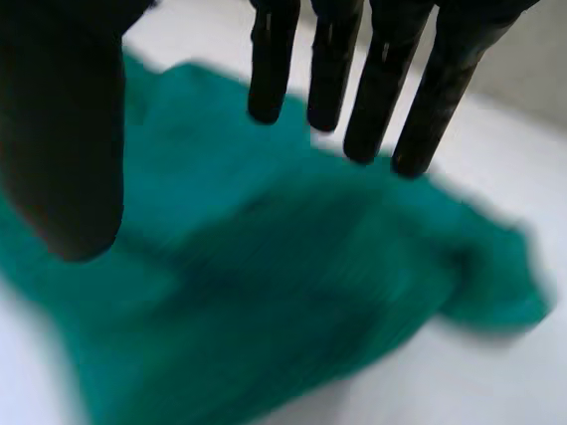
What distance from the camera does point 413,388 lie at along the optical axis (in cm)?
19.6

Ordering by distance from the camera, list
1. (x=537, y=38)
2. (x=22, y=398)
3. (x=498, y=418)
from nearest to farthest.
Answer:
(x=22, y=398) → (x=498, y=418) → (x=537, y=38)

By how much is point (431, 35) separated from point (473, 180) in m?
0.34

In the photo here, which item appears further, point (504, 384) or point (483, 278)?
point (483, 278)

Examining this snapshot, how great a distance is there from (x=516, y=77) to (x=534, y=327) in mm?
483

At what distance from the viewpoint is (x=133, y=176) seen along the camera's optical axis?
10.44 inches

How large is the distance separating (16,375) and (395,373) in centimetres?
18.0

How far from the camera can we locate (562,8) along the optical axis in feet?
1.79

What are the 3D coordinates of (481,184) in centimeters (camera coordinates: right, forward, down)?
(19.5, 39.2, -2.7)

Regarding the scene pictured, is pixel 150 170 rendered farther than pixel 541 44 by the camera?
No

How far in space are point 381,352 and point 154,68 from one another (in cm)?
33.4

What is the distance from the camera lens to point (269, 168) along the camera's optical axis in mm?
309

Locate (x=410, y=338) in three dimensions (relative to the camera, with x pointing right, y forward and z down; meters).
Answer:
(0.070, 0.219, 0.070)

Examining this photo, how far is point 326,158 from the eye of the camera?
1.123 ft

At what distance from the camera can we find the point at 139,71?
1.179 feet

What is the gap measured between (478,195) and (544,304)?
126mm

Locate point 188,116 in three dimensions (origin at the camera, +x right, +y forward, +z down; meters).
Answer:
(-0.080, 0.326, -0.080)

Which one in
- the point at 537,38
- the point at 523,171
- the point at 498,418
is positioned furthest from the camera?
the point at 537,38

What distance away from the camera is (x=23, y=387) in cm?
16.5

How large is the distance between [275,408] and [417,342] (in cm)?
9.2

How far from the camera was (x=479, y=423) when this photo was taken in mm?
193

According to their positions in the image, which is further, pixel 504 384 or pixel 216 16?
pixel 216 16

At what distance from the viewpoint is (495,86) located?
0.62m
